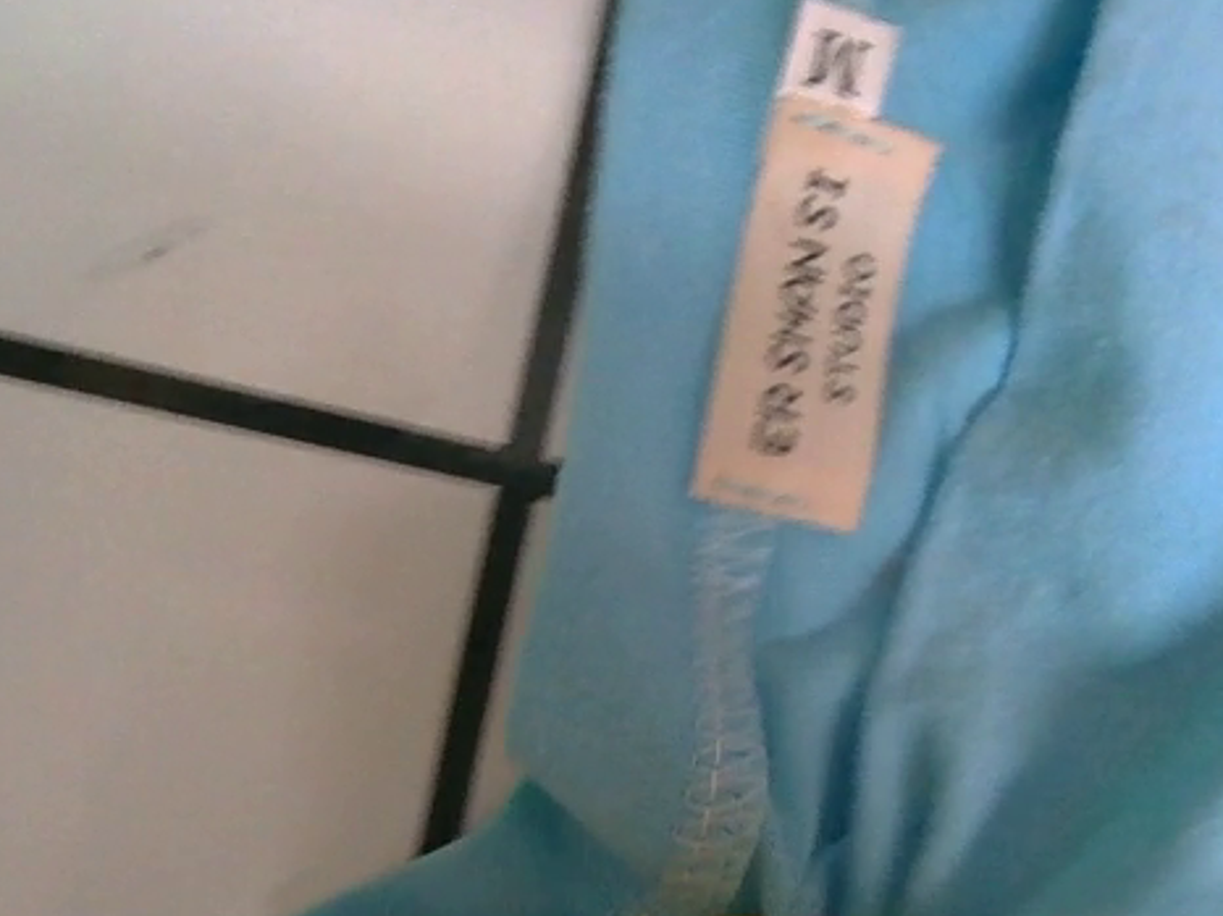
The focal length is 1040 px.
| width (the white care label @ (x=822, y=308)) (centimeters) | 1.6 |
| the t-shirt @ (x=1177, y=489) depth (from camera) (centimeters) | 10.9 |
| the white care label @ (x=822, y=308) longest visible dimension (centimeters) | 4.1 |
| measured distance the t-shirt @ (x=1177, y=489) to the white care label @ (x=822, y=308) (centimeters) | 4.2 |
